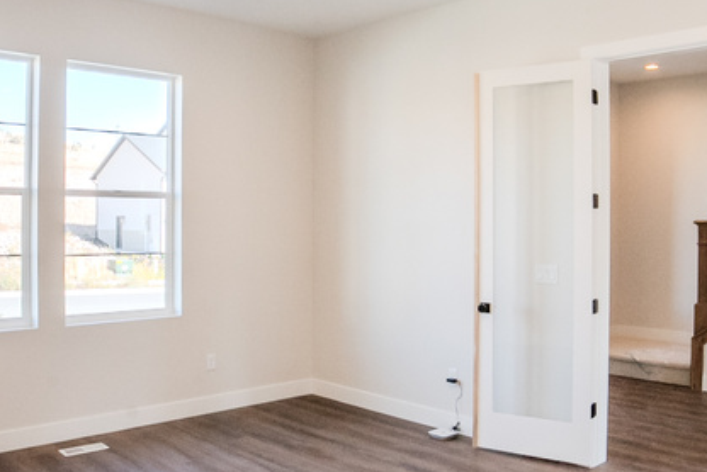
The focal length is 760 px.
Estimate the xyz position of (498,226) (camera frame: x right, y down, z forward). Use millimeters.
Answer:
(948, -61, 4926)

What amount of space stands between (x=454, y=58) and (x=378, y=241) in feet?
4.92

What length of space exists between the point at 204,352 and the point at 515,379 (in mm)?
2351

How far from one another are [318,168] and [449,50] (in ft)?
5.31

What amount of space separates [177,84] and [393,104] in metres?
1.61

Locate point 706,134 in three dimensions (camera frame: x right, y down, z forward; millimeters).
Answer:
(3459, -989, 7399)

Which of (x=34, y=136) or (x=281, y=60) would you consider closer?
(x=34, y=136)

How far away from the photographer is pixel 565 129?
4.65 m

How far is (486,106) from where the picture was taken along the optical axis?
16.2ft

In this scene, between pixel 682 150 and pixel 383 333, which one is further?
pixel 682 150

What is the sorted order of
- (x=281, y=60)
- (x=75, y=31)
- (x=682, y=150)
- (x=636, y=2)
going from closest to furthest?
1. (x=636, y=2)
2. (x=75, y=31)
3. (x=281, y=60)
4. (x=682, y=150)

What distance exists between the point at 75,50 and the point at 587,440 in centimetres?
410

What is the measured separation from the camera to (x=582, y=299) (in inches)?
176

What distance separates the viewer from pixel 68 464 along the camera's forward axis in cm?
455

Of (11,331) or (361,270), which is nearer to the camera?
(11,331)

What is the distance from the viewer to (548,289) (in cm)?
474

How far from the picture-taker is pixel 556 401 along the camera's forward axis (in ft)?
15.3

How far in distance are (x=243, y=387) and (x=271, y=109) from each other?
7.31 feet

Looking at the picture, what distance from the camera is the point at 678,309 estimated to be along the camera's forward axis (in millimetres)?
7683

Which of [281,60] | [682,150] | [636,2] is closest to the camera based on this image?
[636,2]

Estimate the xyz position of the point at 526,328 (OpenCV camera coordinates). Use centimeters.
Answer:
(110, 59, 484)

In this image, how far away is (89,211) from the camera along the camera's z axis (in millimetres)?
5229

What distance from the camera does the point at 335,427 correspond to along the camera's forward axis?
17.6 feet
